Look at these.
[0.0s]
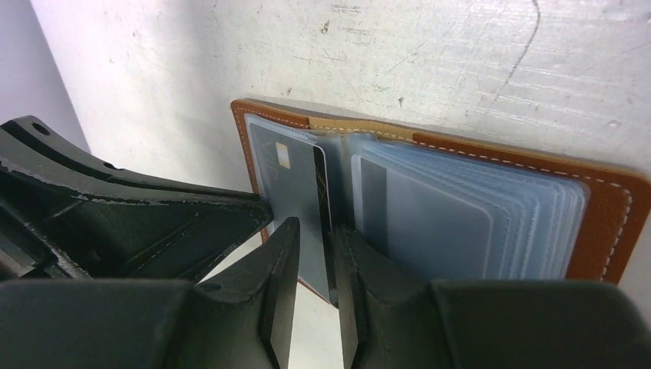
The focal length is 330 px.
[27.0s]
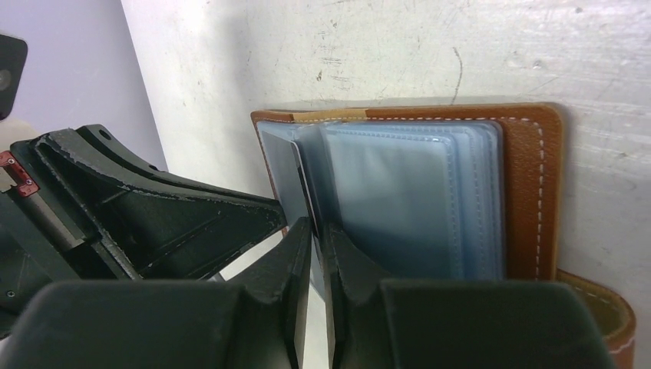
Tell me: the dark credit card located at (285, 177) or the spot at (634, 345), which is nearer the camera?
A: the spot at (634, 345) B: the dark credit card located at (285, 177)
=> A
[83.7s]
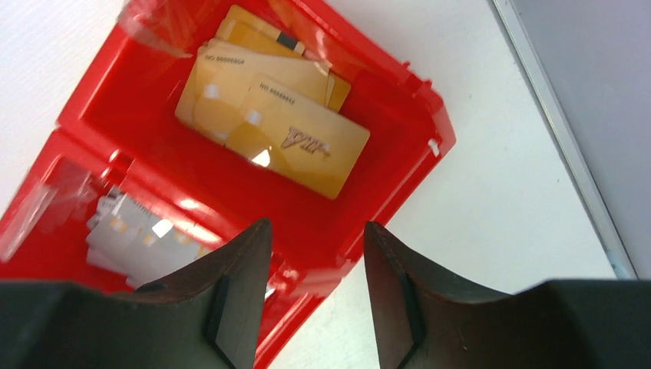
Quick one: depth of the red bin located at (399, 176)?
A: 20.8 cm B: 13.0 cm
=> A
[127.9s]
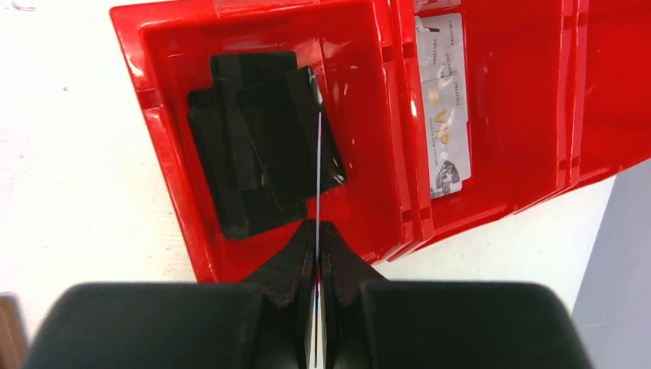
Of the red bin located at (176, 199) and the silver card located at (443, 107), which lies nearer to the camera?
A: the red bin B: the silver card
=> A
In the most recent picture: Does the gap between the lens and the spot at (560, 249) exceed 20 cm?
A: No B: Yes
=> B
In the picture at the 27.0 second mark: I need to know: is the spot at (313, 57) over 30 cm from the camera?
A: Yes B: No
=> B
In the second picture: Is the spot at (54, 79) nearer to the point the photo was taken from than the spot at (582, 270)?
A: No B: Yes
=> A
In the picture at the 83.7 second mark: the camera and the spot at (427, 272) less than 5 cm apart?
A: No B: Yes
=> A
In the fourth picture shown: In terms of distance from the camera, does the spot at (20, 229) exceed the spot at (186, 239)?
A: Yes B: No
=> A
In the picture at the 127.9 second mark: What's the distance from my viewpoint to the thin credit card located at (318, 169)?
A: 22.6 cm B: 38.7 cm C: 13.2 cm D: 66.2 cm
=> A
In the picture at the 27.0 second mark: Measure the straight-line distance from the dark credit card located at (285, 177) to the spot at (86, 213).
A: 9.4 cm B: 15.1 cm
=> A
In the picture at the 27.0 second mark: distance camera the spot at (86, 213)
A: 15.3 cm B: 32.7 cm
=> A
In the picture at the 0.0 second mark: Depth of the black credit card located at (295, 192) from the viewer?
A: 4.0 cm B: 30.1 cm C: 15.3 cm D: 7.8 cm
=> C
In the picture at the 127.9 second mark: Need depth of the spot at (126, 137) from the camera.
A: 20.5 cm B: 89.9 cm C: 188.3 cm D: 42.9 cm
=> A
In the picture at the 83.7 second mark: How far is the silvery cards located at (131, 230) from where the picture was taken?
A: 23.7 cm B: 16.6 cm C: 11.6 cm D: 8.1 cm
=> A
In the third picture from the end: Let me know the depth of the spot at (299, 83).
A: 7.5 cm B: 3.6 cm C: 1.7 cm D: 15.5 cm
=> D
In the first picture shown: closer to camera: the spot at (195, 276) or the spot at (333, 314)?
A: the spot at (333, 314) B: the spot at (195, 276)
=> B
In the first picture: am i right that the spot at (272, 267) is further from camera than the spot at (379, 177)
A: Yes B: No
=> B
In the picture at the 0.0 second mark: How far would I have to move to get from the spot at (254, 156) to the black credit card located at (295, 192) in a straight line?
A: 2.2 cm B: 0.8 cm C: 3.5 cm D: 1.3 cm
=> C
